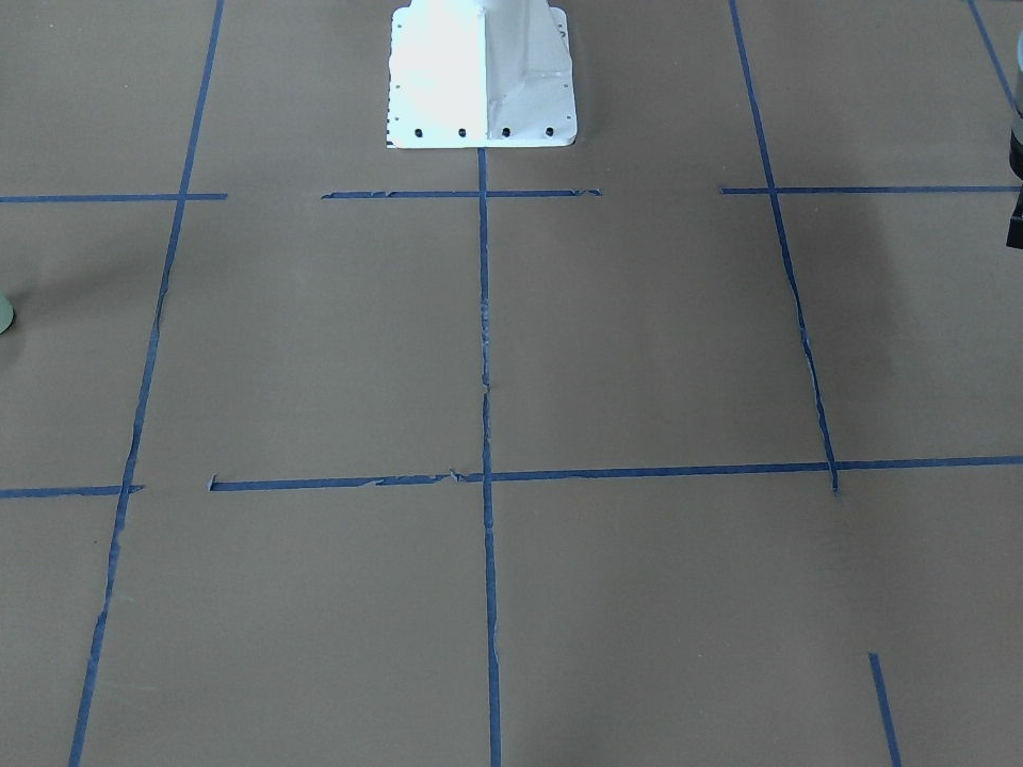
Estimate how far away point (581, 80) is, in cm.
107.8
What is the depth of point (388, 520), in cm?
81.0
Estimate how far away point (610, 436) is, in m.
0.862
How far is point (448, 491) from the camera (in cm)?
82.5
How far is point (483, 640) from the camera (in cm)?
76.5
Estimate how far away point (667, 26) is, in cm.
113.6
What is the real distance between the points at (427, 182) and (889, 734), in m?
0.849
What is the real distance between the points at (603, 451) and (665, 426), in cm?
8.2
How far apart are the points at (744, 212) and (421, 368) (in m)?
0.491
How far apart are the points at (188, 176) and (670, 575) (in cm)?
80.4
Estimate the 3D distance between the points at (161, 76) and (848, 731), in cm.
121.1
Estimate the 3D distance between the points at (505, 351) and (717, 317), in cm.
27.3
